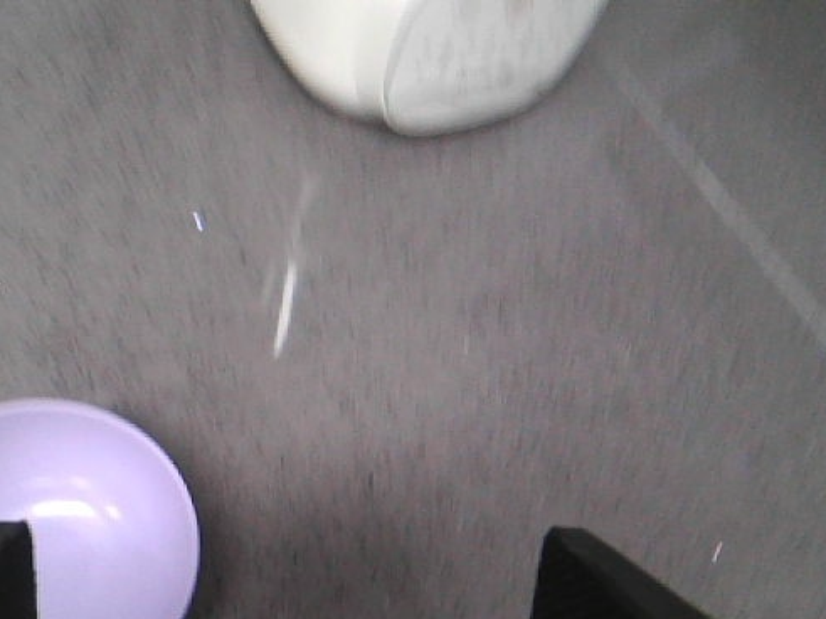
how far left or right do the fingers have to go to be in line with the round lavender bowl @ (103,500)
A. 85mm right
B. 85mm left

B

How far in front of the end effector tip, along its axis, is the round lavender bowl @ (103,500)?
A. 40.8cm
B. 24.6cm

B

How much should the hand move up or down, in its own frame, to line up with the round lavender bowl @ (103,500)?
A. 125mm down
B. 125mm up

A

